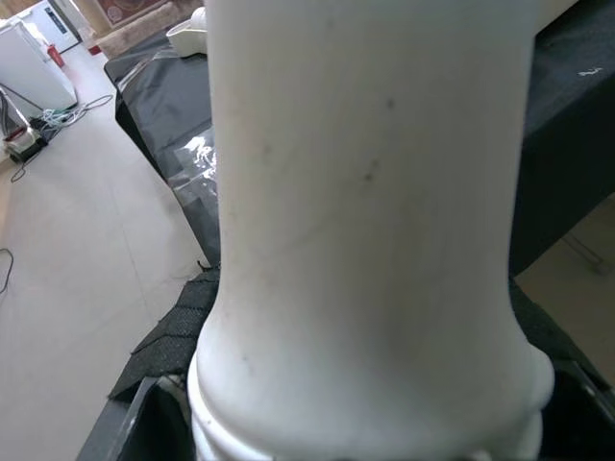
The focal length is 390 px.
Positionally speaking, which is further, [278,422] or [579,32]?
[579,32]

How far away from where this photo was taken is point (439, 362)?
2.28 inches

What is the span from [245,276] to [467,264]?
0.033 metres

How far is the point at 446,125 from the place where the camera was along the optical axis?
0.050m

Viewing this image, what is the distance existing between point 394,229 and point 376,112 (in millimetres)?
15

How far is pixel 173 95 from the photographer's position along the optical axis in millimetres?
490

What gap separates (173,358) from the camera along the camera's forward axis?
0.220ft

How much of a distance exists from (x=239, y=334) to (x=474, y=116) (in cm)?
4.7

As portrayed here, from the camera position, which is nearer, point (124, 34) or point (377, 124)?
point (377, 124)

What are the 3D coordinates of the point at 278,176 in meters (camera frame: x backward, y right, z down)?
(-0.055, -0.005, -0.008)

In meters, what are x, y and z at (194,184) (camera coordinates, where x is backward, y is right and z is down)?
(-0.321, -0.096, -0.038)

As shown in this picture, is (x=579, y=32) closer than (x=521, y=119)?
No

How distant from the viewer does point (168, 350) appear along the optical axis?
6.9 cm

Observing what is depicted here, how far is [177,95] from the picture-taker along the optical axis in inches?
19.04

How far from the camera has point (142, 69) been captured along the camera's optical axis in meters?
0.629

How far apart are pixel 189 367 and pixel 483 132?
2.29 inches

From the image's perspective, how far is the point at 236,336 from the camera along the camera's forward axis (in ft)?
0.207

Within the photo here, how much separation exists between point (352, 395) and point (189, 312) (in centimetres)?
3.6

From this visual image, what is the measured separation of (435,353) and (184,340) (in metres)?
0.043

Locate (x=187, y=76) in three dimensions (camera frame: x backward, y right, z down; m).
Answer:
(-0.524, -0.166, -0.208)

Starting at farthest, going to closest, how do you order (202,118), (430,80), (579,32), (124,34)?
(124,34) > (202,118) > (579,32) > (430,80)

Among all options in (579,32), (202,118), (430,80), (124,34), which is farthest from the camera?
(124,34)

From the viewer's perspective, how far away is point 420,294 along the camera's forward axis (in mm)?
56
